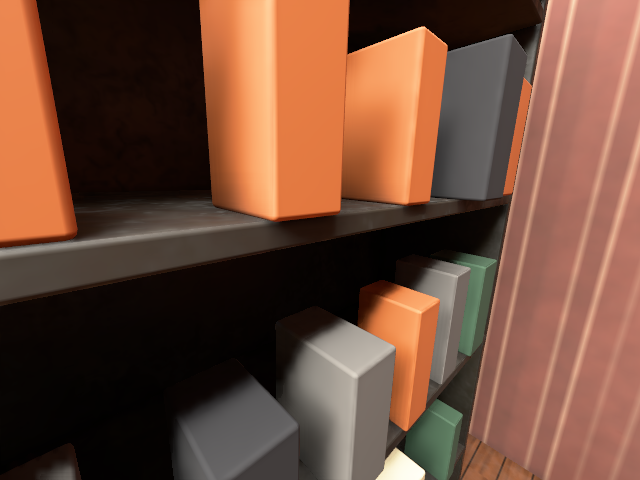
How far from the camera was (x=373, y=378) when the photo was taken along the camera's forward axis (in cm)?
39.3

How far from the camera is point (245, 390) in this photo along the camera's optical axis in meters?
0.367

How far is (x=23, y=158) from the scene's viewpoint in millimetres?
139

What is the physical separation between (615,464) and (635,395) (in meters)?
0.337

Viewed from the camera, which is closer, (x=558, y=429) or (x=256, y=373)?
(x=256, y=373)

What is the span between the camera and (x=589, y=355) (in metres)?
1.169

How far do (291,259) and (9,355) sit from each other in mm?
587

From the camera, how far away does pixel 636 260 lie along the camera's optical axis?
1.035 meters

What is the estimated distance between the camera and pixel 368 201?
0.438 m

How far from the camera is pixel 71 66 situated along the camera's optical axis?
0.443 meters

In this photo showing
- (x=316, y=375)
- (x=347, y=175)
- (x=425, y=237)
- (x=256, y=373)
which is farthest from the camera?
(x=425, y=237)

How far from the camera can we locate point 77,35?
442 millimetres

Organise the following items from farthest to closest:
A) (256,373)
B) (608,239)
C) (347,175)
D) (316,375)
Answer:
(608,239), (256,373), (347,175), (316,375)

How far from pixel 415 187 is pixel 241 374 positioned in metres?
0.365

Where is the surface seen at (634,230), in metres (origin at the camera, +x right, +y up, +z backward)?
(1.168, 0.035, -1.028)

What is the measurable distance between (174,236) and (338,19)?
0.228 meters

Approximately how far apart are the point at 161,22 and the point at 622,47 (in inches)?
58.24

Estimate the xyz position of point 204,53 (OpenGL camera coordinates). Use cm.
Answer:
(-11.6, 18.8, -27.9)

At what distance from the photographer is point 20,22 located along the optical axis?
0.131 m

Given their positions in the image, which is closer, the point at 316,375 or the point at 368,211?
the point at 368,211

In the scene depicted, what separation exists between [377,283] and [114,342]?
0.556 meters

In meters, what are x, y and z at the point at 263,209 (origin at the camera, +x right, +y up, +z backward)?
(-0.049, 0.027, -0.241)

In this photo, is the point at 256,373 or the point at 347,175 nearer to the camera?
the point at 347,175
